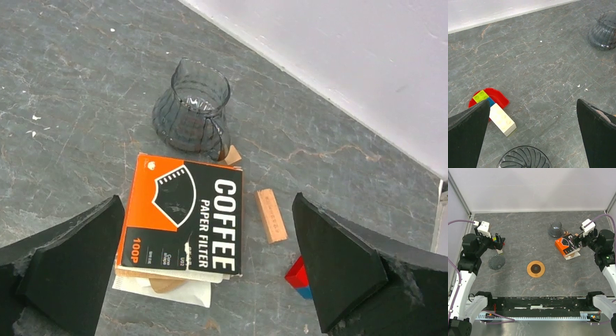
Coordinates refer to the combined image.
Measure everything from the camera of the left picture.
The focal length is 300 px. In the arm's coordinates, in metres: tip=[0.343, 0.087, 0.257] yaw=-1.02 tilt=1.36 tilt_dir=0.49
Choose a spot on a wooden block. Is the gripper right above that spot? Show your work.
Wooden block: at (271, 215)
Where the gripper would land: (161, 264)
Offset right in the picture: about 0.151 m
Offset up in the picture: about 0.079 m
Picture right, in the arm's axes = (cos(yaw), sin(yaw)) = (cos(-1.02), sin(-1.02)) = (0.523, -0.852)
Picture up, in the arm's axes = (-sin(yaw), cos(yaw)) = (0.852, 0.523)
Move = offset right * picture right + offset up * picture up = 0.151 * (0.523, -0.852) + 0.079 * (0.852, 0.523) = (0.146, -0.087) m
New position = tip + move = (0.343, 0.087) + (0.146, -0.087) = (0.489, 0.000) m
Distance to move = sqrt(0.146^2 + (-0.087)^2) = 0.170 m
Lined up (within 0.02 m)? 0.170 >= 0.02, so no
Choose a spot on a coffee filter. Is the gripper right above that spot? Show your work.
Coffee filter: at (191, 294)
Where the gripper would land: (161, 264)
Offset right in the picture: about 0.045 m
Offset up in the picture: about -0.025 m
Picture right, in the arm's axes = (cos(yaw), sin(yaw)) = (cos(-1.02), sin(-1.02)) = (0.523, -0.852)
Picture up, in the arm's axes = (-sin(yaw), cos(yaw)) = (0.852, 0.523)
Move = offset right * picture right + offset up * picture up = 0.045 * (0.523, -0.852) + (-0.025) * (0.852, 0.523) = (0.002, -0.051) m
New position = tip + move = (0.343, 0.087) + (0.002, -0.051) = (0.345, 0.036) m
Distance to move = sqrt(0.002^2 + (-0.051)^2) = 0.051 m
Lined up (within 0.02 m)? 0.051 >= 0.02, so no
